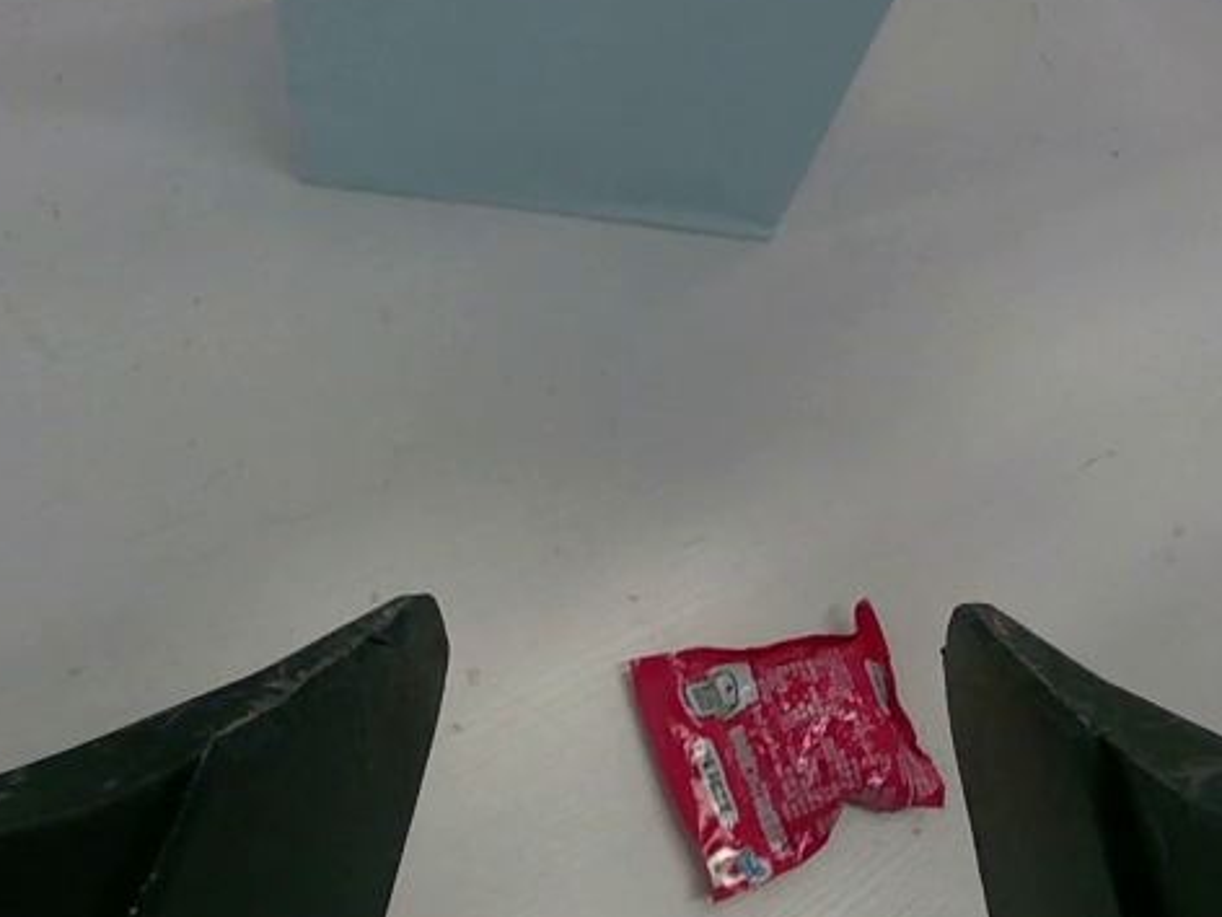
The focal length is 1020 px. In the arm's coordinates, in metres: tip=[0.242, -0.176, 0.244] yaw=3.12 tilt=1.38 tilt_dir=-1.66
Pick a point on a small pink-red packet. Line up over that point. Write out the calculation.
Small pink-red packet: pixel (777, 734)
Where the gripper would land: (513, 856)
Error right in the image: about 0.089 m
Error up in the image: about 0.044 m
Image right, in the arm's axes = (cos(yaw), sin(yaw)) = (cos(3.12), sin(3.12)) = (-1.000, 0.022)
Image up, in the arm's axes = (-sin(yaw), cos(yaw)) = (-0.022, -1.000)
Move = error right * image right + error up * image up = 0.089 * (-1.000, 0.022) + 0.044 * (-0.022, -1.000) = (-0.090, -0.042) m
Goal = tip + move = (0.242, -0.176) + (-0.090, -0.042) = (0.152, -0.218) m
Distance to move = sqrt((-0.090)^2 + (-0.042)^2) = 0.099 m
Lined up before moving (within 0.02 m)? 0.099 >= 0.02, so no
